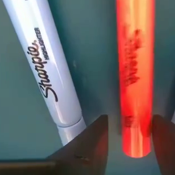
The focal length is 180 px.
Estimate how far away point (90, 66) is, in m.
0.104
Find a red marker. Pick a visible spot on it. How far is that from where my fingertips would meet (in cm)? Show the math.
Where the fingertips would meet: pixel (131, 122), depth ≈ 10.9 cm
Red marker: pixel (135, 69), depth ≈ 8.7 cm
Forward = object depth - fingertip depth = 8.7 - 10.9 = -2.2 cm
Right of the fingertips ≈ 0.0 cm
Down from the fingertips ≈ -2.9 cm
Total distance = √(forward² + right² + down²) = √((-2.2)² + 0.0² + (-2.9)²) = 3.6 cm
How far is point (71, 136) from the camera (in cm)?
10.3
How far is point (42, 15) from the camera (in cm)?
7.9
